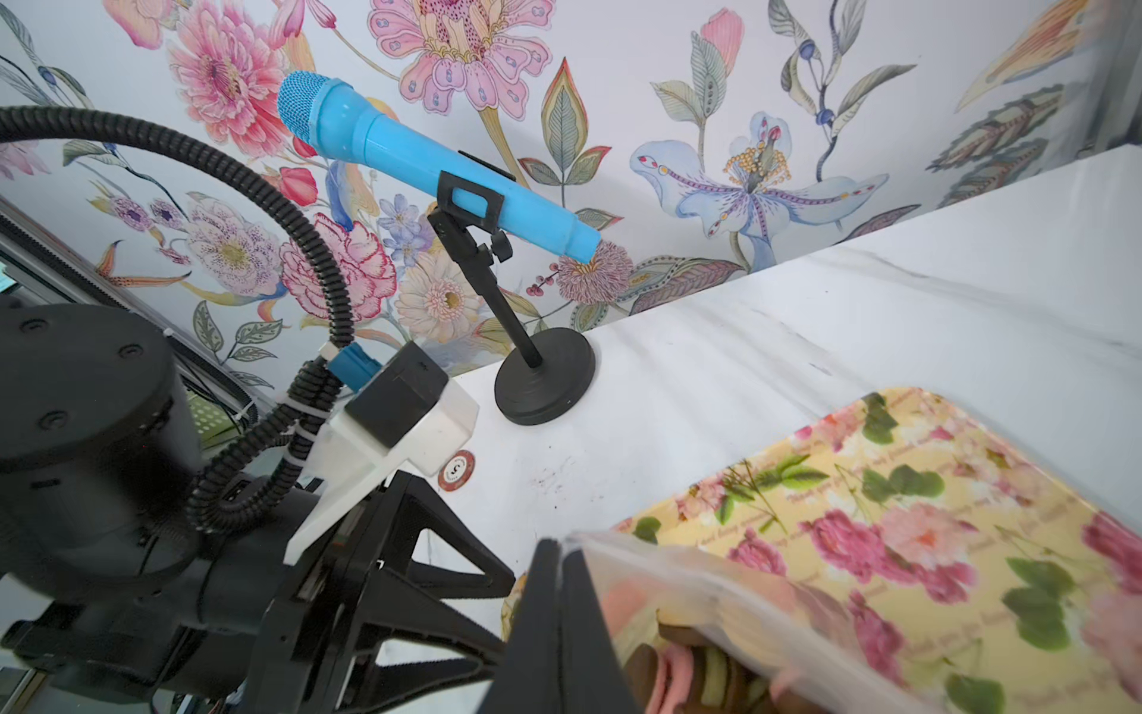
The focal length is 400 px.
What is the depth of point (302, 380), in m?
0.164
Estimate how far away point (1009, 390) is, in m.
0.227
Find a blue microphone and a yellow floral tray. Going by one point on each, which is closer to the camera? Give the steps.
Blue microphone: pixel (331, 117), depth ≈ 25.8 cm
Yellow floral tray: pixel (985, 578), depth ≈ 18.2 cm
Depths: 18.2 < 25.8
Answer: yellow floral tray
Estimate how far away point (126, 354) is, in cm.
13.1
